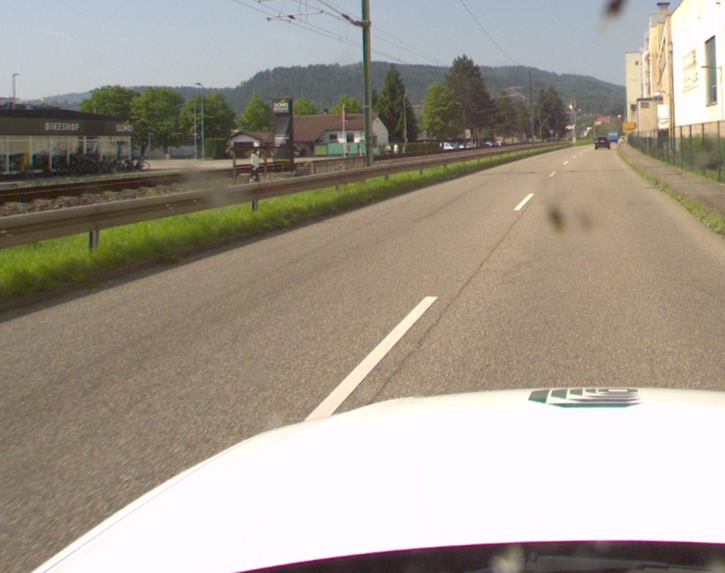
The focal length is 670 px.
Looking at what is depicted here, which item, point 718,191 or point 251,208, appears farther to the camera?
point 718,191

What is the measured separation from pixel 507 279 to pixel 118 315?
357cm

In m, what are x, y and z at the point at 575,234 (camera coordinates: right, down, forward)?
(3.26, -0.69, 10.20)

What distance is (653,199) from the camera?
14.9m

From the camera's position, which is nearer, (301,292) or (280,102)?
(301,292)

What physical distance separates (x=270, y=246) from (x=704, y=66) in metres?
35.3

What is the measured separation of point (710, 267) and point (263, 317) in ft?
15.7

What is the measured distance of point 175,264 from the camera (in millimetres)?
9542

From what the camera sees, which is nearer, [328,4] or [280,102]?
[328,4]

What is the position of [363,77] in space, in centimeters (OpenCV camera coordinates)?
(-5, -807, 2693)

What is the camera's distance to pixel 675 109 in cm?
4760

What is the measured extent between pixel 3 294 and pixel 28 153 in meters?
46.4

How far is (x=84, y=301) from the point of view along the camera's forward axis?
25.4 feet

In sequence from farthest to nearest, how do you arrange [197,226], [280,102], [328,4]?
[280,102]
[328,4]
[197,226]

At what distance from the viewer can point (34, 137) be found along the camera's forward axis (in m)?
50.1

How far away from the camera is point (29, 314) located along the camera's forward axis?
7.30 metres

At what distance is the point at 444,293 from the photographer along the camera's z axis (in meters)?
6.84

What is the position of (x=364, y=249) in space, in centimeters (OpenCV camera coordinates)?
(6, -50, 985)

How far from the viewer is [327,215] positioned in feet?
47.4

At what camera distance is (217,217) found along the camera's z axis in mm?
12205

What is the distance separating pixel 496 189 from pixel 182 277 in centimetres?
1228

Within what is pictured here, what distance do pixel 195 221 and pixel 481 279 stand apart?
587 cm

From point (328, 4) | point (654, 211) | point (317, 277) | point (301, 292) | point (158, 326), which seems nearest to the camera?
point (158, 326)
